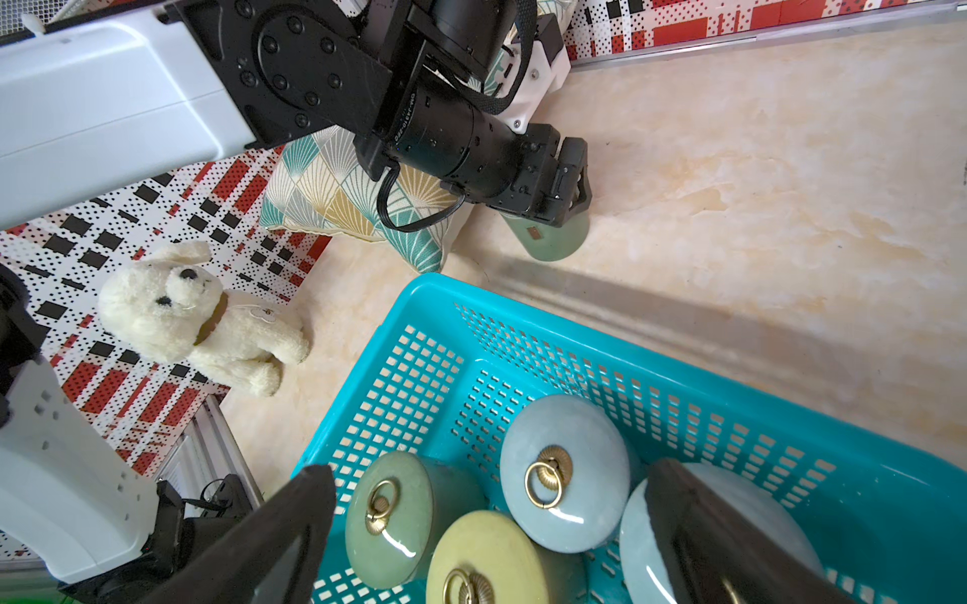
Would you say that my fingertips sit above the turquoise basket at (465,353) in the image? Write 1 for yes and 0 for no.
0
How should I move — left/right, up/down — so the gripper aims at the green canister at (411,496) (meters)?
left 0.054, down 0.136
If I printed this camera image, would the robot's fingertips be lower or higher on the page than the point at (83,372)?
lower
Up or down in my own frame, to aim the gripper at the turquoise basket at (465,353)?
down
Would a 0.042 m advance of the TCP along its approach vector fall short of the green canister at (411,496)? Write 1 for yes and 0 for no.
1
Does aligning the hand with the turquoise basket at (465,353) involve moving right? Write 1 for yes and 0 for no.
0
